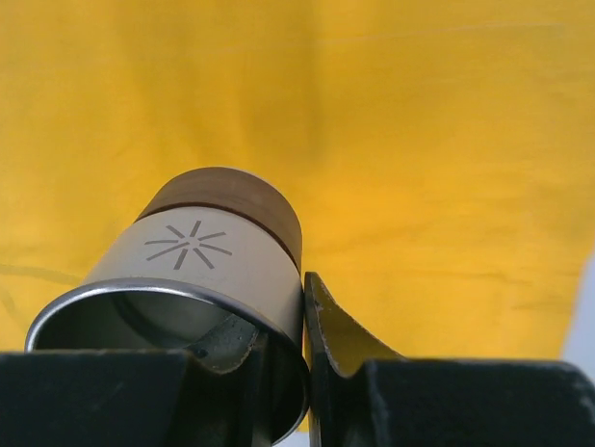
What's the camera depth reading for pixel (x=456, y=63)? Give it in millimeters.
Approx. 203 mm
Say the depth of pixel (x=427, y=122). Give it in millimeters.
Approx. 219 mm
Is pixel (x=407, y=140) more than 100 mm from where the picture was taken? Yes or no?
Yes
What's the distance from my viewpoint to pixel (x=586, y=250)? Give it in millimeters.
Approx. 239 mm
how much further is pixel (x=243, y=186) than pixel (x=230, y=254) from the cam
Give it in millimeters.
Approx. 27 mm
